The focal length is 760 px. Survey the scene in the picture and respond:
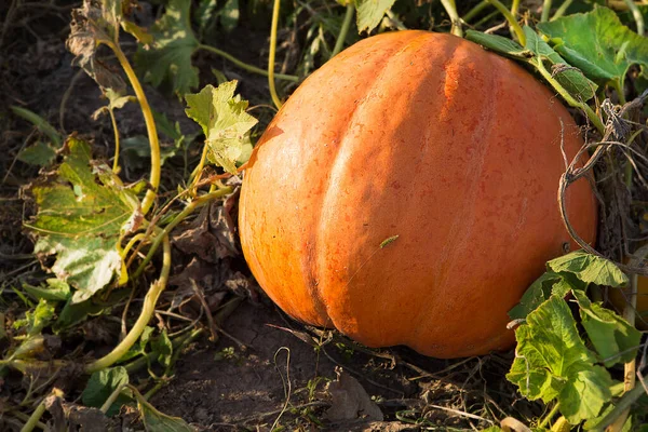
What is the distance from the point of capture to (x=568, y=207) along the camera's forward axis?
2.02 meters

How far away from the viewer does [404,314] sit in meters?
1.96

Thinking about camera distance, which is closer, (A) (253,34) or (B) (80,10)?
(B) (80,10)

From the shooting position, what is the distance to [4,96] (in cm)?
301

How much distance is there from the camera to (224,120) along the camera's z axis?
217 centimetres

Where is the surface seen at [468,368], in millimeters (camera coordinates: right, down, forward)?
(429, 454, 2256)

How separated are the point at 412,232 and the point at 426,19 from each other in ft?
4.26

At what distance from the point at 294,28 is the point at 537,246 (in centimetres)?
151

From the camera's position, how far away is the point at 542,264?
198 cm

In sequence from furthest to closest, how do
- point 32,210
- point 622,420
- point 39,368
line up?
point 32,210 > point 39,368 > point 622,420

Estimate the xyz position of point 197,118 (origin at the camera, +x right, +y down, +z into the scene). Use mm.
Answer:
(-366, -282, 2188)

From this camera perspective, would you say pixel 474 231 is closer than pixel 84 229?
Yes

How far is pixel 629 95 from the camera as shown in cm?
281

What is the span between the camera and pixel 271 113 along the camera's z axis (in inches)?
115

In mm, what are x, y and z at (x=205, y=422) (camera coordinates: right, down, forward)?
(-327, 572, 2100)

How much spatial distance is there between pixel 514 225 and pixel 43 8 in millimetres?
2281

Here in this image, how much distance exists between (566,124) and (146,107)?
1290 mm

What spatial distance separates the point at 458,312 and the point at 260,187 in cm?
62

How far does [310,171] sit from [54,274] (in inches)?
44.6

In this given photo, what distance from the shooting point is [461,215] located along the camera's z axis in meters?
1.89

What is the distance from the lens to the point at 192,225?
2471 millimetres

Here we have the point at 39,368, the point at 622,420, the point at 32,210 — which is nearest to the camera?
the point at 622,420

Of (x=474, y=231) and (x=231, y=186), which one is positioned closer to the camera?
(x=474, y=231)
